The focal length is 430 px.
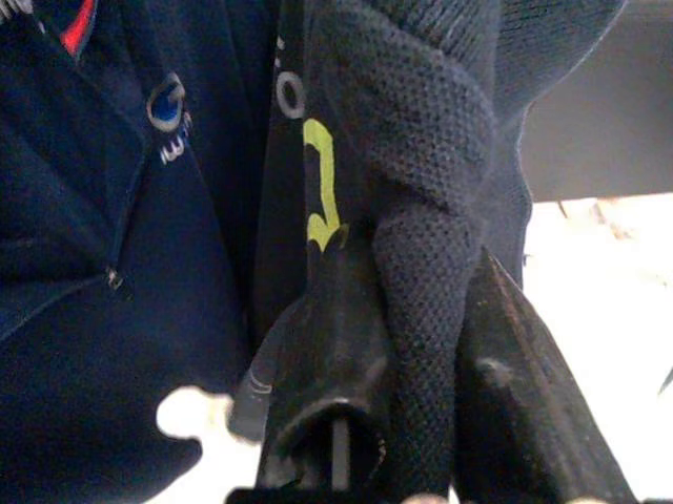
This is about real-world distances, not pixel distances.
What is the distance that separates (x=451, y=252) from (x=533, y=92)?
2.71 inches

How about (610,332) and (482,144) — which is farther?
(610,332)

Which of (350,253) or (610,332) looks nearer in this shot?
(350,253)

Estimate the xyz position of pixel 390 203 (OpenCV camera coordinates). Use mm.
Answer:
(8, -6, 64)

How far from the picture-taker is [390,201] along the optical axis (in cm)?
6.4

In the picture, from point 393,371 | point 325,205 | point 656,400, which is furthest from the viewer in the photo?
point 656,400

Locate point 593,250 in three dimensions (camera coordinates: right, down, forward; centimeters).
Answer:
(56.9, 0.9, 94.1)

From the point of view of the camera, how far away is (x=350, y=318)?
5.7cm

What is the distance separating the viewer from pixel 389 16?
57mm

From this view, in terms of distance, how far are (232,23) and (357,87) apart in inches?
6.67

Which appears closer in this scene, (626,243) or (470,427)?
(470,427)

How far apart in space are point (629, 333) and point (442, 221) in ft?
3.330

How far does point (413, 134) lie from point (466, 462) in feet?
0.150

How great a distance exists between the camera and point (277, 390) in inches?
2.26

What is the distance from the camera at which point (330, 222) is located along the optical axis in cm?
12.2

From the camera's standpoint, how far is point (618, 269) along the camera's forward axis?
92.8 centimetres

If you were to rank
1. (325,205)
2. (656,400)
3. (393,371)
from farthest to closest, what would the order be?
(656,400) > (325,205) > (393,371)

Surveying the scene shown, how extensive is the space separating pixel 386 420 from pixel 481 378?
0.014 m

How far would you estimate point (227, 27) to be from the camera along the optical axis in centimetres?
20.0

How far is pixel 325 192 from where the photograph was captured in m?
0.121

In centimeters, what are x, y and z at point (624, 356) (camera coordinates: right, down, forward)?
(57.4, 22.0, 84.8)

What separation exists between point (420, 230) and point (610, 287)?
1030mm

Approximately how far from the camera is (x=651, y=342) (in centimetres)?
86.4
